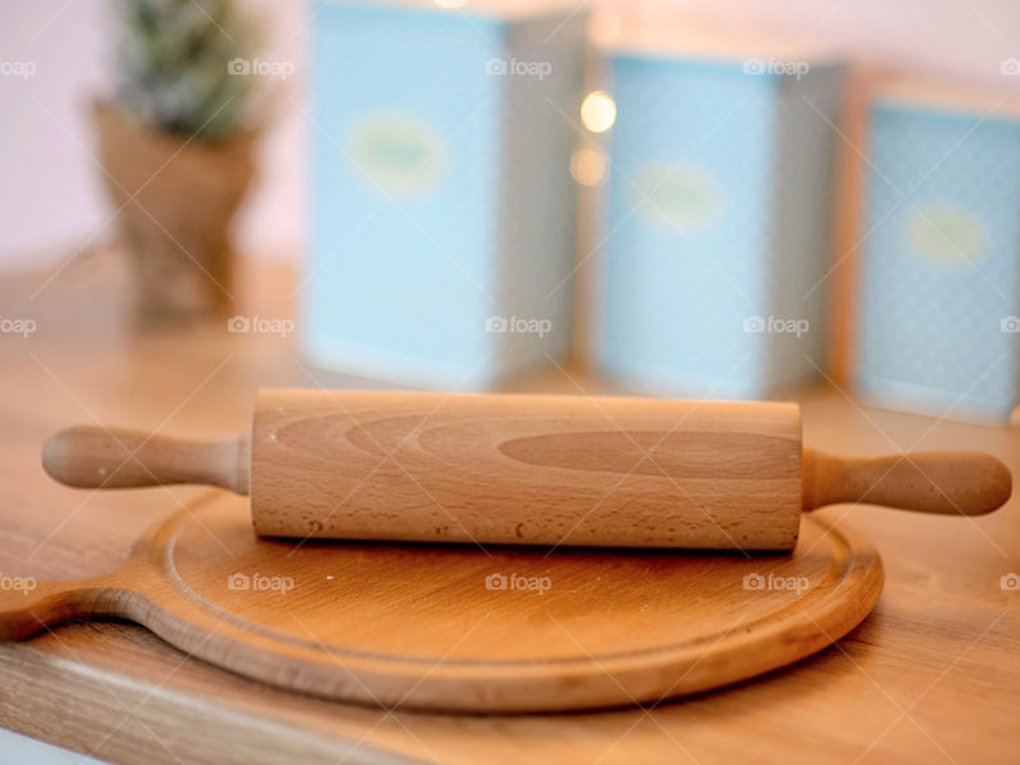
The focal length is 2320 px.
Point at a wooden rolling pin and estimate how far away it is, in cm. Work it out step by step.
Position in the image: (529, 466)
Edge pixels: (43, 459), (1009, 482)
Size in the image = √((1009 − 43)² + (482 − 459)²) = 966 px
True size ≈ 38.0 cm
Depth = focal length × true size ÷ size in the image = 2320 × 38.0 ÷ 966 = 91.3 cm
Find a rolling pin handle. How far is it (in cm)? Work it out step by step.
Position in the image: (908, 482)
Edge pixels: (802, 479), (1011, 484)
Size in the image = √((1011 − 802)² + (484 − 479)²) = 209 px
True size ≈ 8.2 cm
Depth = focal length × true size ÷ size in the image = 2320 × 8.2 ÷ 209 = 91.0 cm
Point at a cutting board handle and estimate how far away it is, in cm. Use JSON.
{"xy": [5, 607], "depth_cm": 86.3}
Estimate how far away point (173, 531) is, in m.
0.945
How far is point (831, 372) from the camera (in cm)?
123.0
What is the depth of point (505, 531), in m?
0.914
